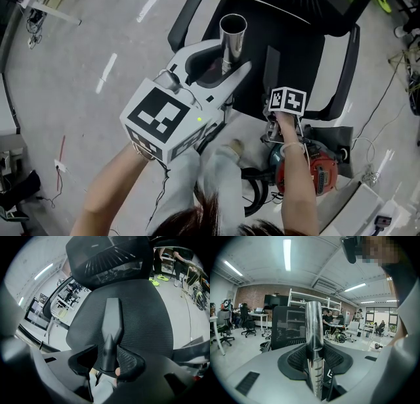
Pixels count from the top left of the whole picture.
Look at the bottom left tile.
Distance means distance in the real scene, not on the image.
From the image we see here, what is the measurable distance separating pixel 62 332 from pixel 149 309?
7.673 ft

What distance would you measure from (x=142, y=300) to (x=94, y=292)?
0.34 metres

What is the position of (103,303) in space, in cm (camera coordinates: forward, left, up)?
(22.6, 1.1, 8.4)

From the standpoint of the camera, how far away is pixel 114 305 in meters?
0.17

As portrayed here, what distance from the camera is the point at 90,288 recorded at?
362 millimetres

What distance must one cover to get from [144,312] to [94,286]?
0.39 meters

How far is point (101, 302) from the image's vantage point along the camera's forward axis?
24.0cm

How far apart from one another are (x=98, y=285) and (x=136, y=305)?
328mm

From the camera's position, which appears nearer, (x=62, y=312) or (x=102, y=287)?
(x=102, y=287)

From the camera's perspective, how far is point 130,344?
11.2cm

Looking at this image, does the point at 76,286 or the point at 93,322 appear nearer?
the point at 93,322

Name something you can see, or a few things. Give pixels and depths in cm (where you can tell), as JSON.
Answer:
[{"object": "black nozzle", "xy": [111, 321]}, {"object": "chair seat", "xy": [147, 324], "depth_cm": 11.1}]

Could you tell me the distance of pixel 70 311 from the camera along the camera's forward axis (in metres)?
1.85

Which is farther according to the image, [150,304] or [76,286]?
[76,286]

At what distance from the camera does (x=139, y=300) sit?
0.15 meters

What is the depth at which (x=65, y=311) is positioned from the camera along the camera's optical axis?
6.675ft

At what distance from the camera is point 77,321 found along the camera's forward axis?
0.870 feet

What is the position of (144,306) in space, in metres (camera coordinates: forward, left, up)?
(0.135, -0.125, 0.048)
